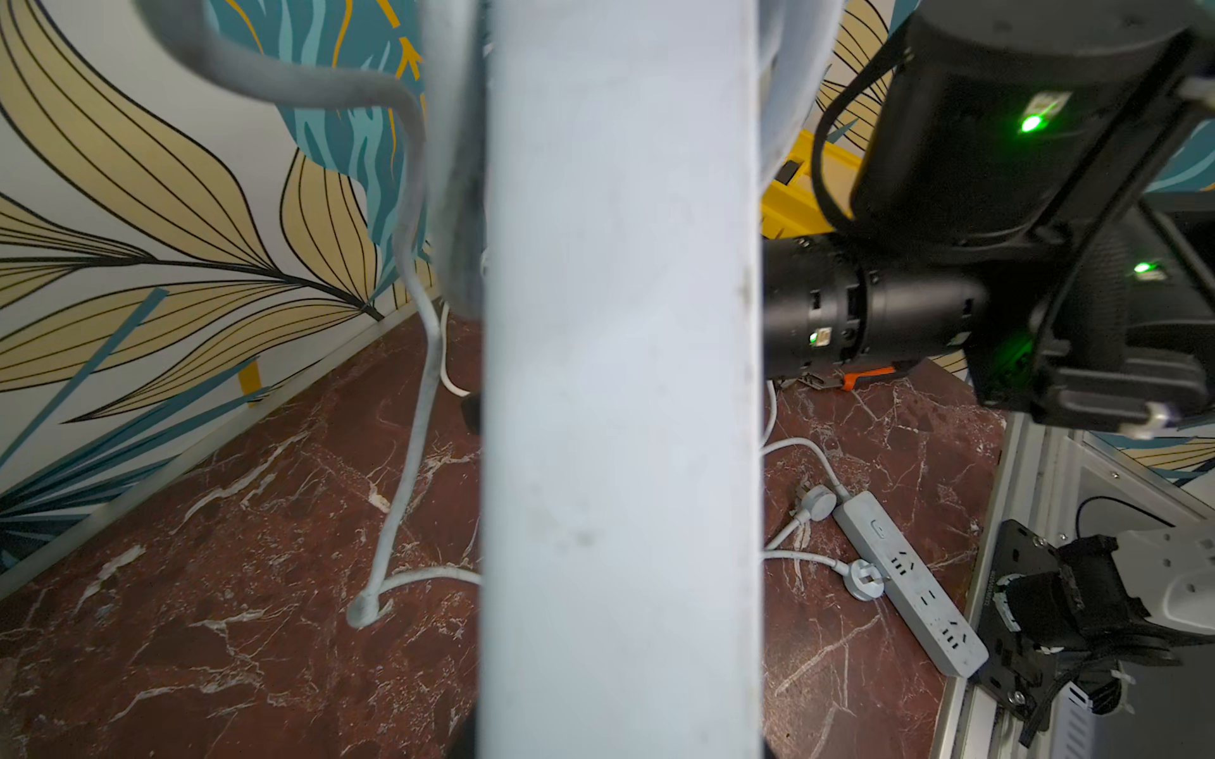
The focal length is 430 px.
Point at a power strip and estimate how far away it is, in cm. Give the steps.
Pixel: (955, 649)
Endpoints: (891, 600), (930, 572)
Apparent size = sqrt((930 - 891)**2 + (600 - 572)**2) = 48 px
Physical size ~ 5.1 cm
Distance from the camera = focal length * physical size / apparent size = 430 * 5.1 / 48 = 45.7 cm
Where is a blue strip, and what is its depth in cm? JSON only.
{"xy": [158, 293], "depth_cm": 35.7}
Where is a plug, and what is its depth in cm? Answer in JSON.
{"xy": [862, 580], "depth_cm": 45.0}
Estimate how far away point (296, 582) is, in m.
0.391
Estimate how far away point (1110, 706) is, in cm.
43.9
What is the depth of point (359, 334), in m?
0.544
